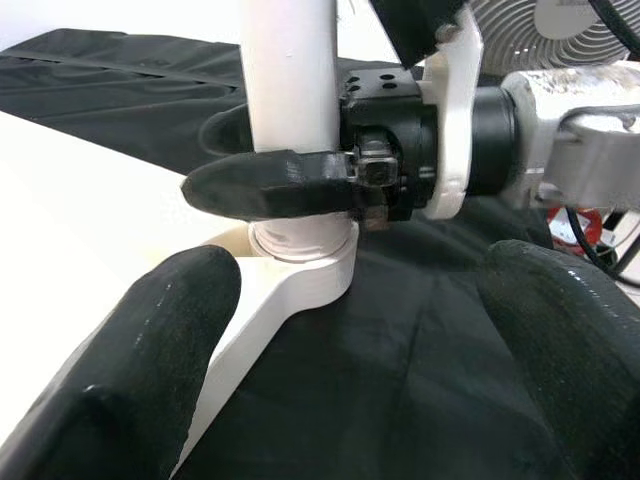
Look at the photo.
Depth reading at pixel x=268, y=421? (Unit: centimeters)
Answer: About 18.1 cm.
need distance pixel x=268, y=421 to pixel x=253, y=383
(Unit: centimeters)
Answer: About 2.0 cm.
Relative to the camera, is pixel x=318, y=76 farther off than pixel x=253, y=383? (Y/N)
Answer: N.
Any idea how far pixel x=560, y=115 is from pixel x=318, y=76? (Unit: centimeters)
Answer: About 8.5 cm.
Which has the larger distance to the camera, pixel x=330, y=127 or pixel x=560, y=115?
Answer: Pixel x=330, y=127.
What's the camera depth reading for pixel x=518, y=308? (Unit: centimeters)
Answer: About 8.3 cm.
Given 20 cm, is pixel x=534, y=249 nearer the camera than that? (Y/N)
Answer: Y.
